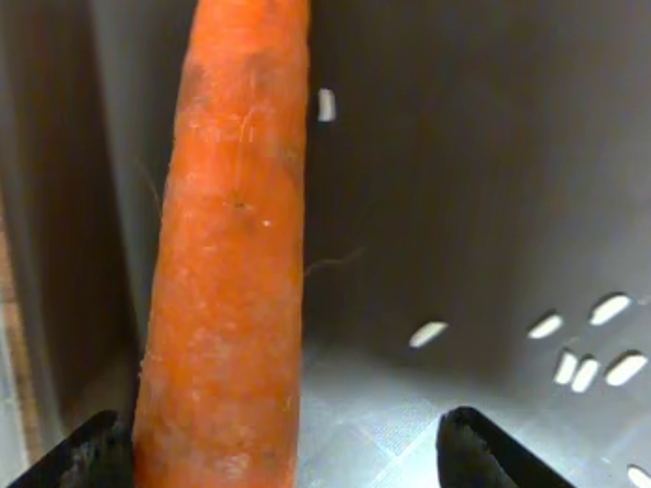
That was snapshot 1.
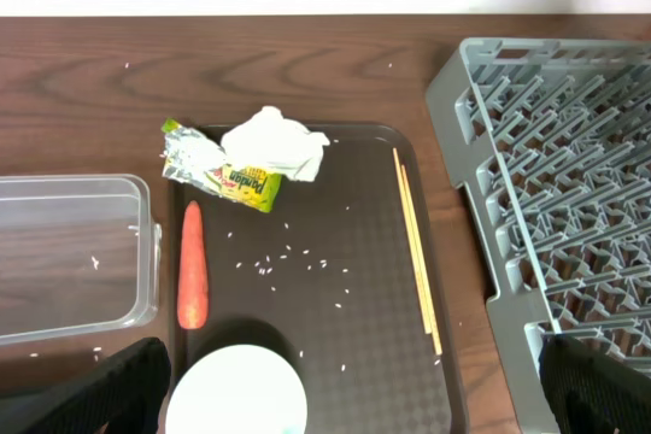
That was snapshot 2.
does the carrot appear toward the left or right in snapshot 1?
Left.
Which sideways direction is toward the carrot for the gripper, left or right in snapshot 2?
Left.
